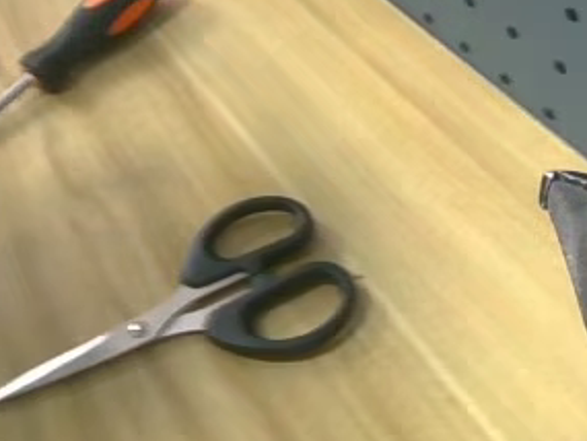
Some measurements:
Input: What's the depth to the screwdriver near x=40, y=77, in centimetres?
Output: ~36.2 centimetres
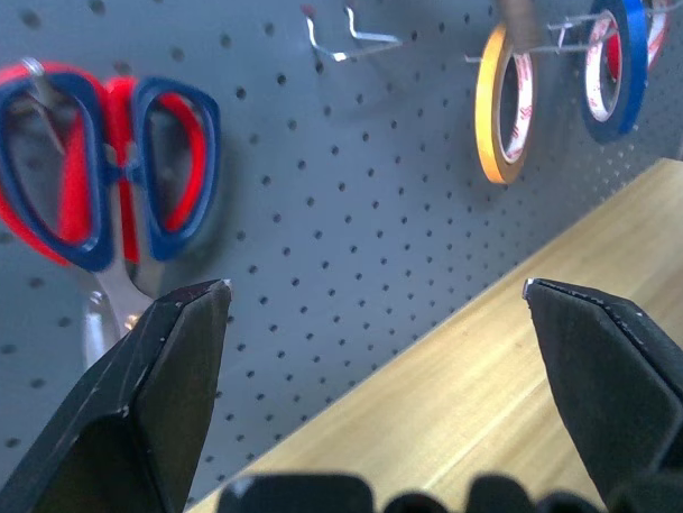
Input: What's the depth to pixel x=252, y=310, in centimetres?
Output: ~27.3 centimetres
